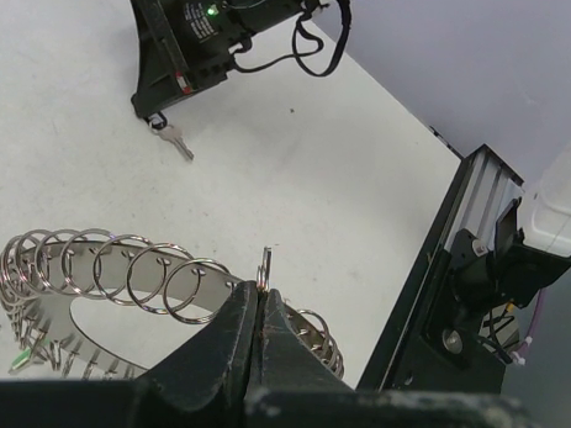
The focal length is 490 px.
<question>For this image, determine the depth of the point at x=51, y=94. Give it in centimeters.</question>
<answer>46.7 centimeters</answer>
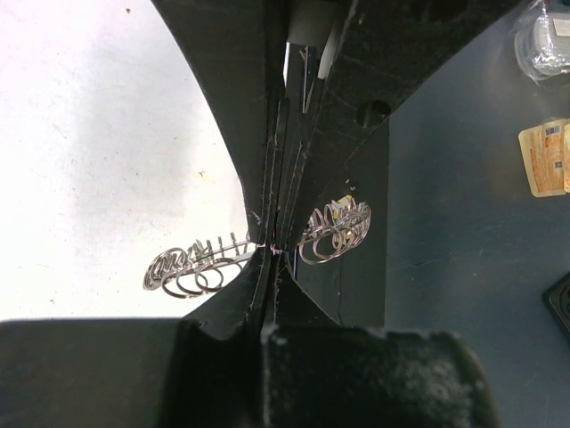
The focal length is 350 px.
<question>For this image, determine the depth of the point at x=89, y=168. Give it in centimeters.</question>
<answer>46.3 centimeters</answer>
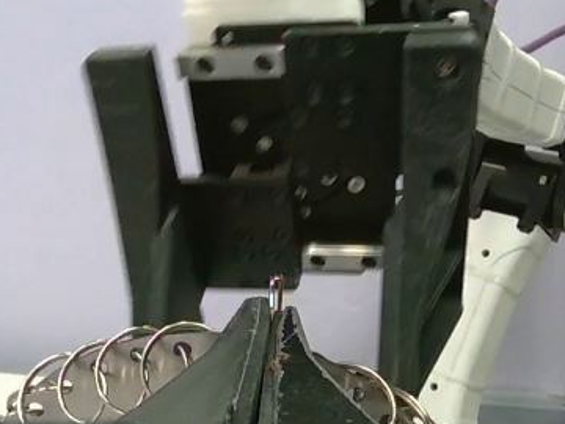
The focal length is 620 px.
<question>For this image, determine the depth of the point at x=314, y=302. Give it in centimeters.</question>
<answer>82.3 centimeters</answer>
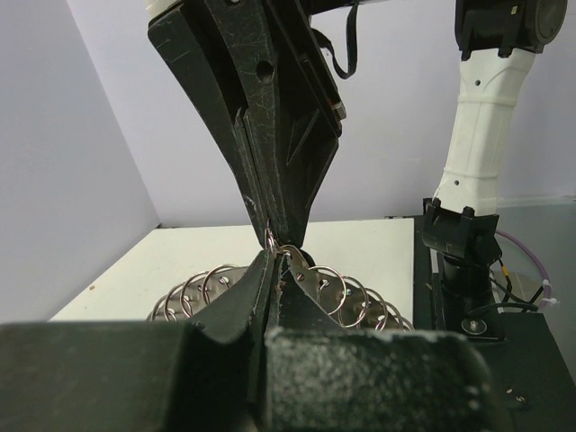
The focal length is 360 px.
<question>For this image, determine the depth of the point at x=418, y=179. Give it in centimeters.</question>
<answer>76.9 centimeters</answer>
